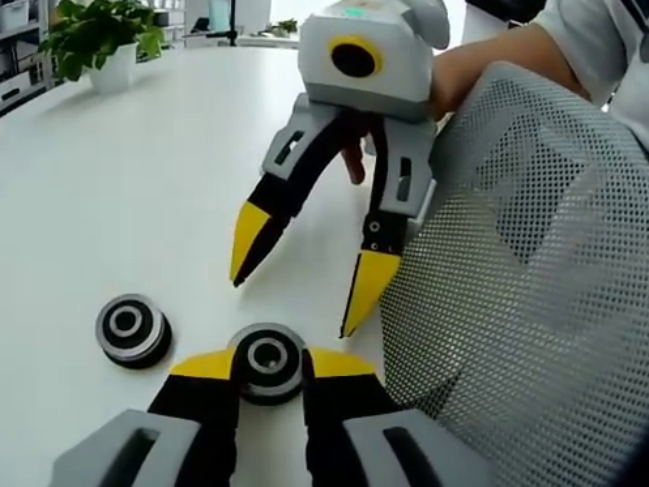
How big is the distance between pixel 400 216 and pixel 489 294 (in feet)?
0.26

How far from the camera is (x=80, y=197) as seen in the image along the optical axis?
197mm

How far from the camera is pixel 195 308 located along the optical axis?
0.15 m

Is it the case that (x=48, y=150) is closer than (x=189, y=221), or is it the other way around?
(x=189, y=221)

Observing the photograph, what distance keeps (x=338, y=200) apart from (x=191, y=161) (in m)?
0.17

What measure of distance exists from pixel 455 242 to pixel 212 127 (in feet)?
1.12

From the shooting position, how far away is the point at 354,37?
104 millimetres

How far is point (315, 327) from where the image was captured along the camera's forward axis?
0.16 metres

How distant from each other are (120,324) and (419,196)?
0.584 ft

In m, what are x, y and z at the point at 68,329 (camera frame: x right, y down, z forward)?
(-0.159, 0.061, 0.113)

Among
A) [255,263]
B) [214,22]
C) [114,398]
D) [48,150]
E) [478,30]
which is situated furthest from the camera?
[478,30]

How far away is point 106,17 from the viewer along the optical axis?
1.060ft

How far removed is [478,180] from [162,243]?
244mm

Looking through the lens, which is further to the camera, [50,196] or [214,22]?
[214,22]

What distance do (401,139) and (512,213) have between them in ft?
0.29

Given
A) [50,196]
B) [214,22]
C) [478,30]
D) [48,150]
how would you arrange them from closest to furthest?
[50,196] → [48,150] → [214,22] → [478,30]

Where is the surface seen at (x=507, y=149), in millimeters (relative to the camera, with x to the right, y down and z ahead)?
(136, -63, 160)

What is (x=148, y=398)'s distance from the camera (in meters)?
0.11

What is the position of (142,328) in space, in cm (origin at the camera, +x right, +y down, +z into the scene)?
(-9.1, 4.6, 11.6)

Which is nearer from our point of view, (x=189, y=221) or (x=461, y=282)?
(x=461, y=282)

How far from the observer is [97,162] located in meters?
0.25

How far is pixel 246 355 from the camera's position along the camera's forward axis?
0.402 ft

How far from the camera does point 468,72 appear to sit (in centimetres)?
18.7
